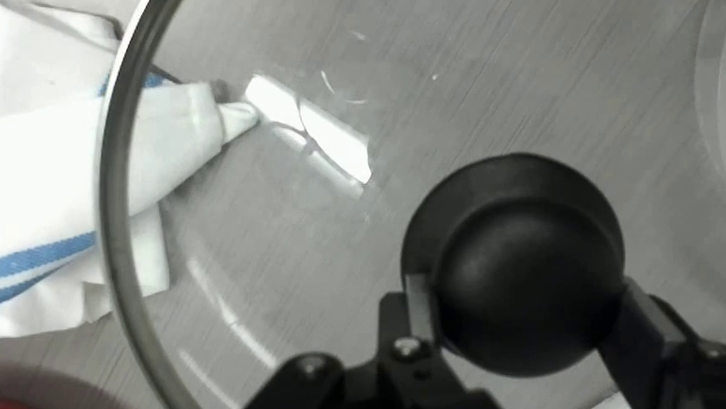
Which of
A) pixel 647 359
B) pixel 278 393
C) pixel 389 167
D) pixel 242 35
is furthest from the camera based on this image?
pixel 389 167

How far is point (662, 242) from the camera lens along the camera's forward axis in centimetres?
37.8

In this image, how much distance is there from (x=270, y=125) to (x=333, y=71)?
4.7 centimetres

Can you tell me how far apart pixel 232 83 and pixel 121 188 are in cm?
15.9

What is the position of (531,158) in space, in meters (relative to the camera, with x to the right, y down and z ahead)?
(0.042, -0.012, 0.155)

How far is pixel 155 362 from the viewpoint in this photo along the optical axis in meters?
0.208

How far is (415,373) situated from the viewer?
116 millimetres

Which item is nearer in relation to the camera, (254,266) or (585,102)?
(585,102)

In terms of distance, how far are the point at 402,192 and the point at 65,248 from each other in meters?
0.180

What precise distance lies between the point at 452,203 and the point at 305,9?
0.216 meters

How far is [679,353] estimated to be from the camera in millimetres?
123

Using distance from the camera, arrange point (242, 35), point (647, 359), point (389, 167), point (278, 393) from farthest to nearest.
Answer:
point (389, 167), point (242, 35), point (647, 359), point (278, 393)

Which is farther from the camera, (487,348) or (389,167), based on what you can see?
(389,167)

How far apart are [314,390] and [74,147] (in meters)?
0.254

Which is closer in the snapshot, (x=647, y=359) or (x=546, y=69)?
(x=647, y=359)

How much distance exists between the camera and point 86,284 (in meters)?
0.360

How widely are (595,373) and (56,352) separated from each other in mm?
349

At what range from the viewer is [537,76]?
34.7 cm

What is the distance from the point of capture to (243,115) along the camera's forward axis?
1.147 feet

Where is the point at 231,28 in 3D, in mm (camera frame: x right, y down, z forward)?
(-68, -92, 341)

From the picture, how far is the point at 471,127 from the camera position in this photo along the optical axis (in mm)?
356

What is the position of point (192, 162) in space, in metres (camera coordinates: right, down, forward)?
(-0.091, -0.022, 0.346)

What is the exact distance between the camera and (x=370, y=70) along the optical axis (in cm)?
34.7
